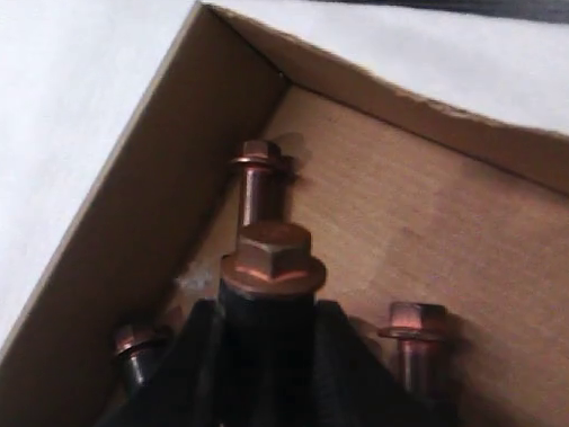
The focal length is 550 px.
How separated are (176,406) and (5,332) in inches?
7.61

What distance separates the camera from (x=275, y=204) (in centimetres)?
18.9

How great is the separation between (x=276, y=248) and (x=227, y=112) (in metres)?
0.100

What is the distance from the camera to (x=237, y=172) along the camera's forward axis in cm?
19.9

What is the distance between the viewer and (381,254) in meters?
0.172

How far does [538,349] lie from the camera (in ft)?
0.481

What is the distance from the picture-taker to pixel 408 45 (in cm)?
18.8

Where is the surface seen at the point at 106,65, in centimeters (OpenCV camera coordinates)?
(-8.4, -7.0, 25.8)

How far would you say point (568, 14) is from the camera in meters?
0.165

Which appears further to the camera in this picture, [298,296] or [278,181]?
[278,181]

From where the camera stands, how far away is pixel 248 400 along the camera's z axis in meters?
0.102

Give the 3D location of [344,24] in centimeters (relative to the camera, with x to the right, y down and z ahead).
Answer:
(2.2, -7.0, 20.5)

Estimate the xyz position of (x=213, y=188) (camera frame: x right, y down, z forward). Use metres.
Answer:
(-0.025, -0.009, 0.197)

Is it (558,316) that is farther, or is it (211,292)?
(211,292)

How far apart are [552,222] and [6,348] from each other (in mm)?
161

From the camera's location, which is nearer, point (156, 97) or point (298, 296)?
point (298, 296)

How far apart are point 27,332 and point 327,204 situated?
101mm

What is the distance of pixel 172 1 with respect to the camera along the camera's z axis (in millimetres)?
249

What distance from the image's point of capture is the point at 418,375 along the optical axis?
0.143 m

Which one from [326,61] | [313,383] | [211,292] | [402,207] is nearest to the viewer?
[313,383]

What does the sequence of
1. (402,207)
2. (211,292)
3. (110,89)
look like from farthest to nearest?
(110,89) > (211,292) > (402,207)

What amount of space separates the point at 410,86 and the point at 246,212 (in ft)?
0.223

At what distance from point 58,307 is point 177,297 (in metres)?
0.044
